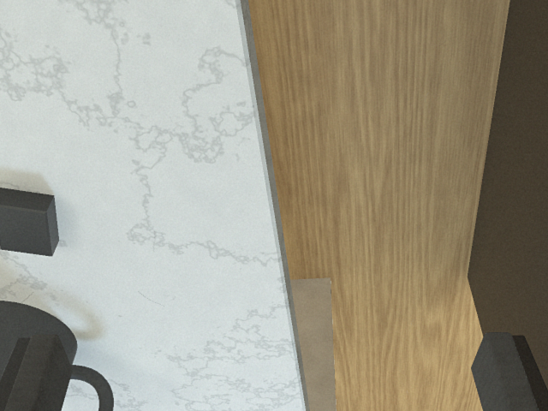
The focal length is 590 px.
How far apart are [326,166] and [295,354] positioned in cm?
76.3

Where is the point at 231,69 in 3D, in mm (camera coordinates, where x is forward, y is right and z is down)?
(279, -20, -64)

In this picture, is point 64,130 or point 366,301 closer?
point 64,130

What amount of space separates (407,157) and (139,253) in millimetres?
862

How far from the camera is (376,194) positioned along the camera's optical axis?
1218 millimetres

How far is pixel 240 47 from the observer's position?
0.27 metres

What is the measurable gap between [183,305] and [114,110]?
0.512 ft

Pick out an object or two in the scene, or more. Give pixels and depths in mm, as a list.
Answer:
- block [26, 222]: 331 mm

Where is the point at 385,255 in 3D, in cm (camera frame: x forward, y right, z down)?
(133.9, 25.3, 11.3)

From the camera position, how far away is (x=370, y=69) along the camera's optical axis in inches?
40.35

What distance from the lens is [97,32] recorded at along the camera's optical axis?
269 millimetres

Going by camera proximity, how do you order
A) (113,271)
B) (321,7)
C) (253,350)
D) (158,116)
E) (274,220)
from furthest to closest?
(321,7)
(253,350)
(113,271)
(274,220)
(158,116)

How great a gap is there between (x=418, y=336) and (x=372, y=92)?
759 millimetres

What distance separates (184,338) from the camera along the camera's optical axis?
0.43 metres

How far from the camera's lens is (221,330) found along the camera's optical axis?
0.42m

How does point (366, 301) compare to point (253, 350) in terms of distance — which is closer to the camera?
point (253, 350)

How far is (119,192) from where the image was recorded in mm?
334

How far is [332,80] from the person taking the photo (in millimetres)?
1041
